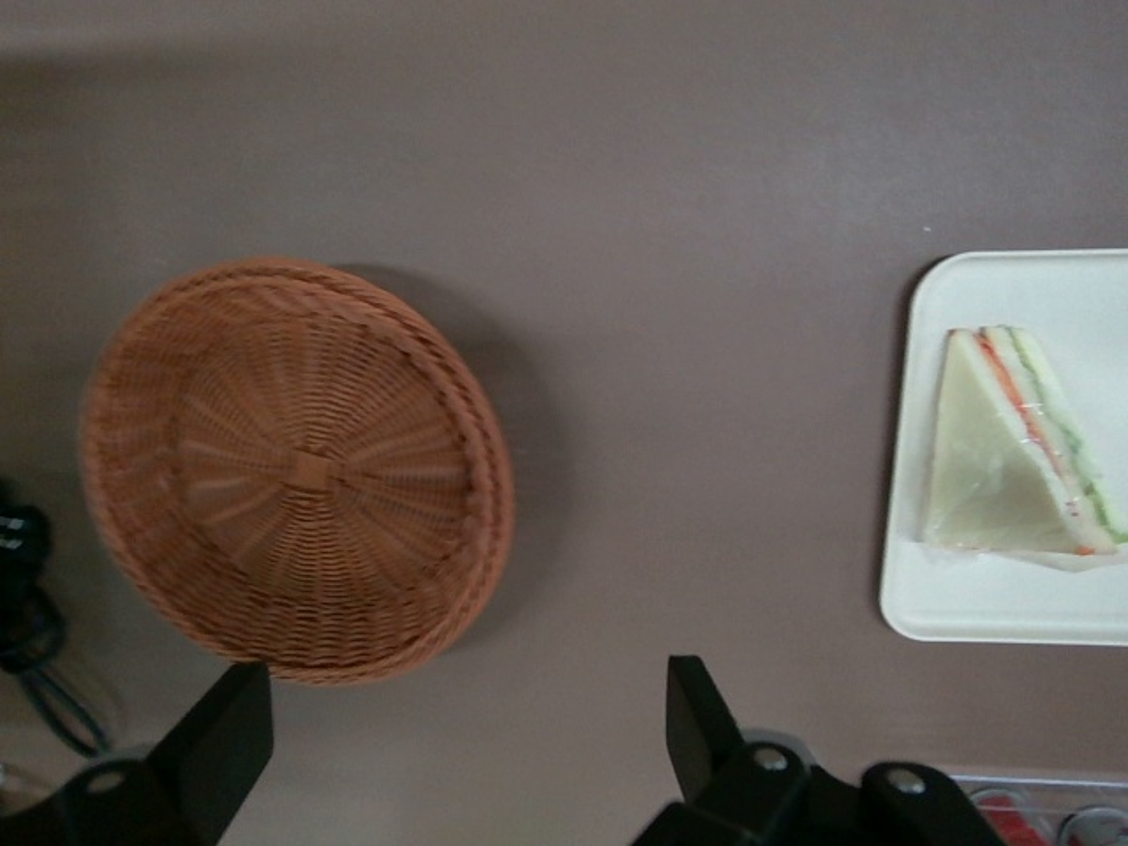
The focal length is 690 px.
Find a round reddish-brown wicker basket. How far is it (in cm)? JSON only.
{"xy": [295, 459], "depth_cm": 48.3}
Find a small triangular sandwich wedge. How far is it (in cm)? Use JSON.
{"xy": [1012, 485], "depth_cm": 43.2}
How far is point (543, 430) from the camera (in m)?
0.475
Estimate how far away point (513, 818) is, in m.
0.565
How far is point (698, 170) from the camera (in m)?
0.423
